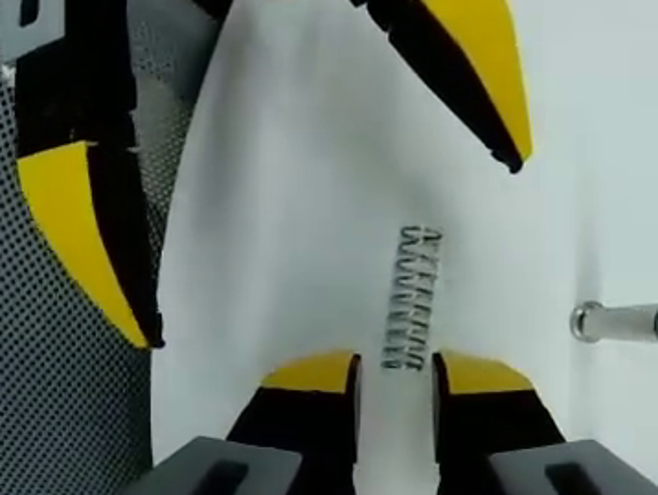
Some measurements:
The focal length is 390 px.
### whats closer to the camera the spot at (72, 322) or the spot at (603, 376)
The spot at (603, 376).

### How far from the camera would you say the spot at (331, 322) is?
0.146 meters.

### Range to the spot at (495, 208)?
0.142 meters.

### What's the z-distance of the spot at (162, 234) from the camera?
0.178 meters.

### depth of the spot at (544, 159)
0.141 meters.

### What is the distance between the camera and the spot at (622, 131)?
0.135 meters.

